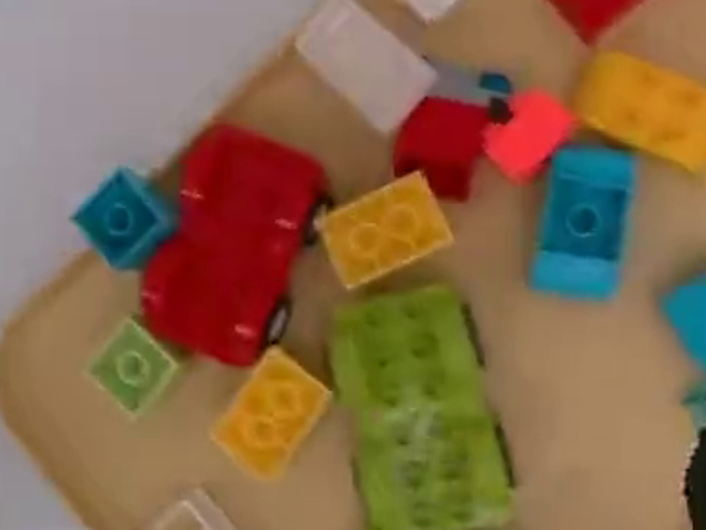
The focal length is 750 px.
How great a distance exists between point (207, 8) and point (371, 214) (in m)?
0.13

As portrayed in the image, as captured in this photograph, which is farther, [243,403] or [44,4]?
[44,4]

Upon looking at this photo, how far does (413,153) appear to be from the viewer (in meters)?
0.29

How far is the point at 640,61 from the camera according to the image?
29.4 centimetres

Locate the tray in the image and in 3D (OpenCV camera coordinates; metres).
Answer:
[581,397], at (0.094, 0.054, 0.316)

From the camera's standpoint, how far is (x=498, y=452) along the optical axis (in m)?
0.30

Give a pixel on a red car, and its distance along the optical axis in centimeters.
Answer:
(233,241), 31.3 centimeters

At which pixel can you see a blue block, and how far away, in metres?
(584,220), 0.297 metres

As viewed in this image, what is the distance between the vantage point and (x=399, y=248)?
306 millimetres

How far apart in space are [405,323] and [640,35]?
0.515 ft

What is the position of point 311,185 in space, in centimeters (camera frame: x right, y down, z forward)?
(-1.7, -3.4, 31.1)

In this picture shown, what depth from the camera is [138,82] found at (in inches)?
13.76

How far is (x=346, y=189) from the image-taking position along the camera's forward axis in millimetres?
331

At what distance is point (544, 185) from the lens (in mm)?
317

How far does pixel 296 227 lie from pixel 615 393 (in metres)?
0.15

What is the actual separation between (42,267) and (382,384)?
0.579 feet

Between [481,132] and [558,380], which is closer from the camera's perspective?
[481,132]

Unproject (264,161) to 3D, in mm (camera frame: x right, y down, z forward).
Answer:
(-38, -45, 314)

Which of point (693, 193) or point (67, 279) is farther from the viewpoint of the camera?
point (67, 279)

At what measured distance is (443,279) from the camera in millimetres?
325

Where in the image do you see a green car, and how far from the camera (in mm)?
(416, 408), 305 mm
